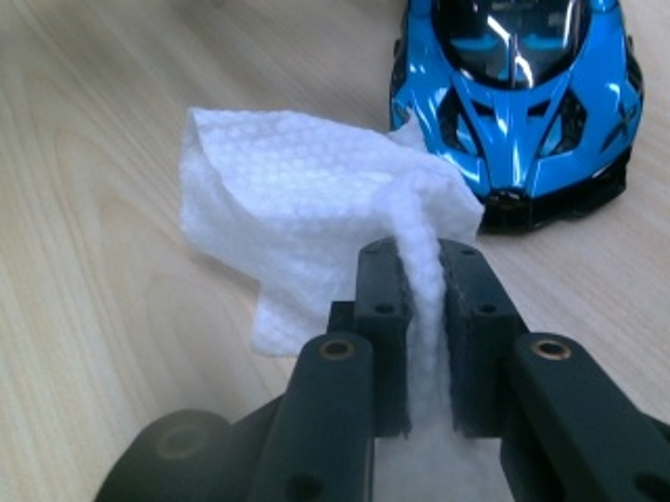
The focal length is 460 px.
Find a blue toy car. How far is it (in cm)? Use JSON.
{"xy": [516, 84], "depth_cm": 12.2}
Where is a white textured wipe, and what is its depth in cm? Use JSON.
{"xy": [304, 187], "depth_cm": 10.1}
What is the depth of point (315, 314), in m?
0.104
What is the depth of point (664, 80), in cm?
14.7
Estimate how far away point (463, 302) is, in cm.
7.1
